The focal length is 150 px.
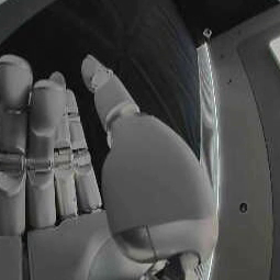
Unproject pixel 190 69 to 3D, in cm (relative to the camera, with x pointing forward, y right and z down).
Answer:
(221.0, 82.8, -85.8)

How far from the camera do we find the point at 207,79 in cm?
252.4

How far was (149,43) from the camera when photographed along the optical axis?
1.297 metres

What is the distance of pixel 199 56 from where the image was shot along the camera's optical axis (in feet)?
9.438

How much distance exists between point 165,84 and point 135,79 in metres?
0.458

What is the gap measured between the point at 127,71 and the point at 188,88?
1.233 m

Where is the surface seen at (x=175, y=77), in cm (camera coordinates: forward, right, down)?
(162.2, 41.5, -55.4)

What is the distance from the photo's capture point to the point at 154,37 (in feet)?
4.558

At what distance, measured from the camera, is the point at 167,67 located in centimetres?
150.4

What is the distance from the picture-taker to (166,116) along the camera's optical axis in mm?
1303

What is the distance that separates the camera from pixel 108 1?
3.041ft

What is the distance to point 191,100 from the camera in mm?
1969

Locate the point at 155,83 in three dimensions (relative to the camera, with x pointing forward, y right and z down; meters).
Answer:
(1.245, 0.142, -0.388)

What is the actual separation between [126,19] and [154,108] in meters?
0.642

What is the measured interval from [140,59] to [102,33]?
371 millimetres

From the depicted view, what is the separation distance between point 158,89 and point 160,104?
0.372ft

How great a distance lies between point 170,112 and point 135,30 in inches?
26.50

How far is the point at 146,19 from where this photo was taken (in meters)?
1.345
